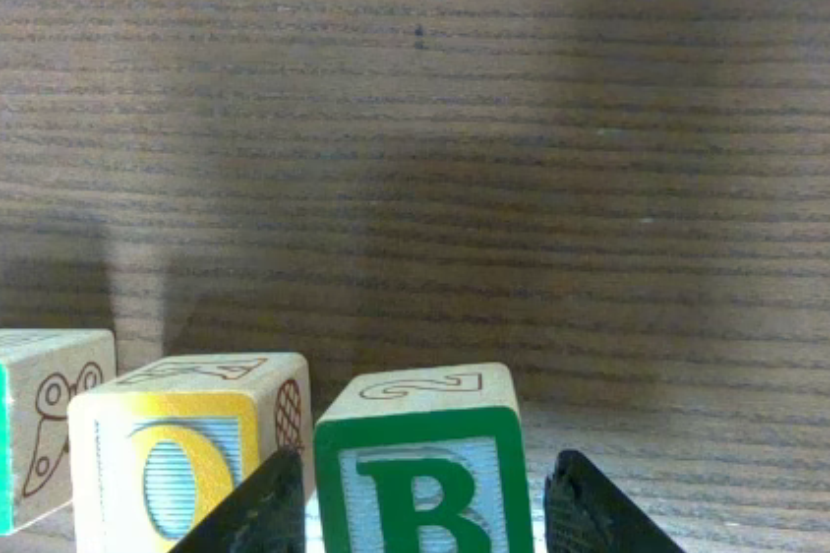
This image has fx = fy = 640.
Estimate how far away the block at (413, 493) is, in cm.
8.4
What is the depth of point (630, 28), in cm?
11.4
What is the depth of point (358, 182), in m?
0.119
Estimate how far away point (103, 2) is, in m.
0.122
